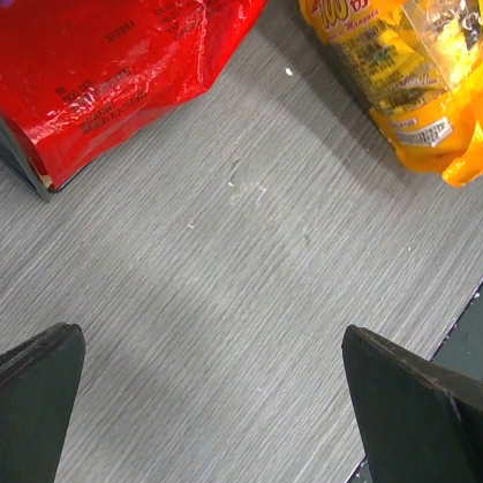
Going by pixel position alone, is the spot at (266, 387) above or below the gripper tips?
below

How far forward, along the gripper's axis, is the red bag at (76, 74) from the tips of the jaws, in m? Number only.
0.094

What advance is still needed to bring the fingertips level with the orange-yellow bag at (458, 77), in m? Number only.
0.140

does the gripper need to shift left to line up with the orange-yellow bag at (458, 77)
no

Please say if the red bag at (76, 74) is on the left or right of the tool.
left

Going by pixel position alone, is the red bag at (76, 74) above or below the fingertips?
above

